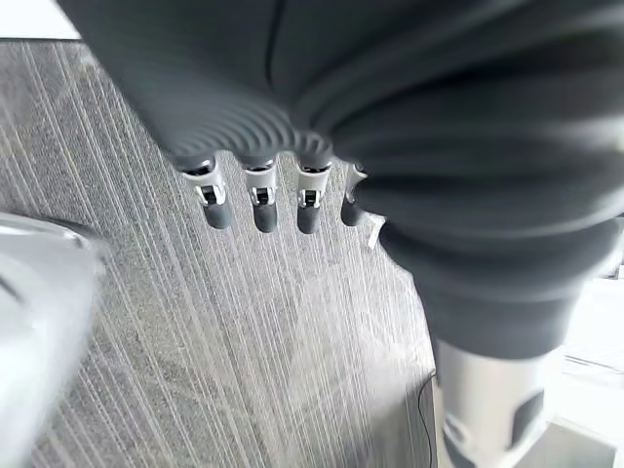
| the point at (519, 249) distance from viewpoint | 5.5 cm. |
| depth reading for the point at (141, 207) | 49.8 cm. |
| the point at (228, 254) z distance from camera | 60.3 cm. |
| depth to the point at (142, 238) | 51.0 cm. |
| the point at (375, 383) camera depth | 100.7 cm. |
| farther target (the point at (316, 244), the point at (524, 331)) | The point at (316, 244). |
